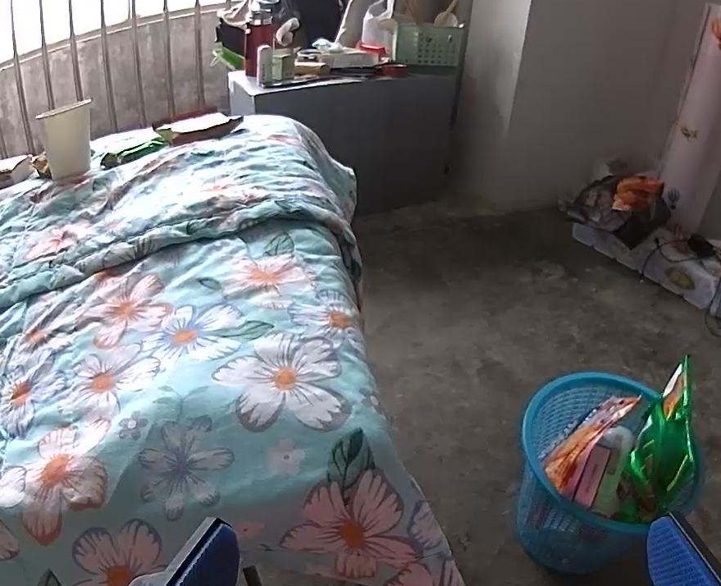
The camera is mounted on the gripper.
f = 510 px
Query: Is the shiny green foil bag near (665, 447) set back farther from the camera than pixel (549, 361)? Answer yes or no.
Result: no
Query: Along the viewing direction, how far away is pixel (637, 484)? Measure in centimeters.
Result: 47.4
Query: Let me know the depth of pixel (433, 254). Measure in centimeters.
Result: 128.9
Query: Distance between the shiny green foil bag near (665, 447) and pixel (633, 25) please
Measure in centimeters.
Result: 135.7
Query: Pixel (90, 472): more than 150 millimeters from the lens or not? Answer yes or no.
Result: yes
